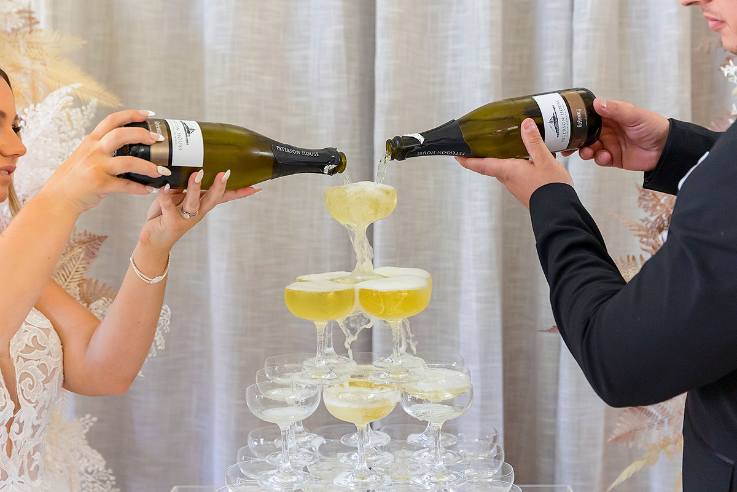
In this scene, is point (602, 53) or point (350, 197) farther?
point (602, 53)

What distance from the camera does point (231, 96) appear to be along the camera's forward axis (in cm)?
142

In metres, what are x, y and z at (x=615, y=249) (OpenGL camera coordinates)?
(0.58, -0.01, -1.43)

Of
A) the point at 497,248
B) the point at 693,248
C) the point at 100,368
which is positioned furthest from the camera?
the point at 497,248

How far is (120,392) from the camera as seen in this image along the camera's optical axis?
1.23m

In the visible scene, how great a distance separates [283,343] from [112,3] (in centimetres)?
91

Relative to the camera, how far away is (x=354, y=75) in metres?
1.44

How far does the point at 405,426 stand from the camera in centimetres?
104

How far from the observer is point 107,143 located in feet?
2.66

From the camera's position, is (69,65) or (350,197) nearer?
(350,197)

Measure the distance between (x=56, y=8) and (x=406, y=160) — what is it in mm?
880

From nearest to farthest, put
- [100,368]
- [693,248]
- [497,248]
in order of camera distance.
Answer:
[693,248]
[100,368]
[497,248]

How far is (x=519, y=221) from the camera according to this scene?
4.92 ft

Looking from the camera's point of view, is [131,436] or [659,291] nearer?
[659,291]

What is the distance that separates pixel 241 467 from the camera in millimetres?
929

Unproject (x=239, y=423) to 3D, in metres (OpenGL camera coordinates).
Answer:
(-0.31, -0.43, -1.48)

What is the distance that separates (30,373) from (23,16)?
2.79 ft

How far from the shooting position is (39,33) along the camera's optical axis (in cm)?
141

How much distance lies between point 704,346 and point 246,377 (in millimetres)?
1115

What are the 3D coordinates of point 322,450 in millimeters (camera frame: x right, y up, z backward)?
(-75, -336, -1010)

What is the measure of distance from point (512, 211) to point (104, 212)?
3.28 ft

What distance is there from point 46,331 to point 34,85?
0.63 meters

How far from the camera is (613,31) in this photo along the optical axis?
1.36 metres
